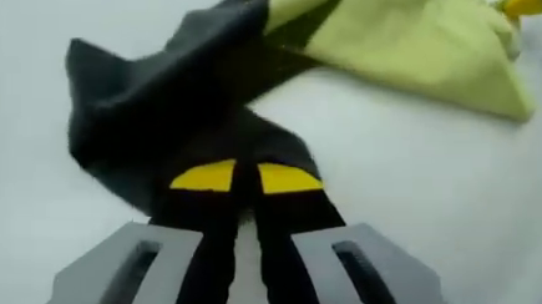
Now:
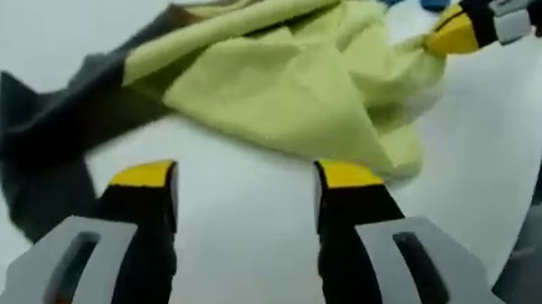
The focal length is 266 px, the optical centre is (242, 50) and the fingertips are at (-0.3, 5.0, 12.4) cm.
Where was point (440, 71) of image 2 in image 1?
[518, 30]
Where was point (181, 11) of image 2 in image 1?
out of view
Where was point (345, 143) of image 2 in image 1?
[491, 88]
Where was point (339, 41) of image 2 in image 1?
out of view
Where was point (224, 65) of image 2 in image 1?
[369, 8]
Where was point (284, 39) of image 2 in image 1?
out of view
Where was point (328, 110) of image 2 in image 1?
[476, 53]
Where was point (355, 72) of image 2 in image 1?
[484, 19]
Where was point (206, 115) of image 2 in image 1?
[357, 63]
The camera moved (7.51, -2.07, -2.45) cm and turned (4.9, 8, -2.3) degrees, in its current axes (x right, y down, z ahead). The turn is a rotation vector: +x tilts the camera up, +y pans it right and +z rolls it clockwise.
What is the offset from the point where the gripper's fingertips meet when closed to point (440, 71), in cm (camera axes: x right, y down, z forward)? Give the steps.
Same point in image 1: (518, 30)
Lens distortion: too large to triangulate
Depth by eye ≈ 18.5 cm
Right of the camera ≈ 17.4 cm
Down from the camera ≈ 1.8 cm
Offset = (right, down, depth) - fingertips = (17.4, 1.8, 18.5) - (-0.3, 5.0, 12.4) = (17.7, -3.2, 6.1) cm
Between the fingers? no
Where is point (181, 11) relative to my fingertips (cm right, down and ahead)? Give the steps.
Same point in image 1: out of view, so can't triangulate
Depth by eye ≈ 27.8 cm
Right of the camera ≈ -6.6 cm
Down from the camera ≈ -4.2 cm
Offset = (right, down, depth) - fingertips = (-6.6, -4.2, 27.8) - (-0.3, 5.0, 12.4) = (-6.3, -9.2, 15.4) cm
Between the fingers? no
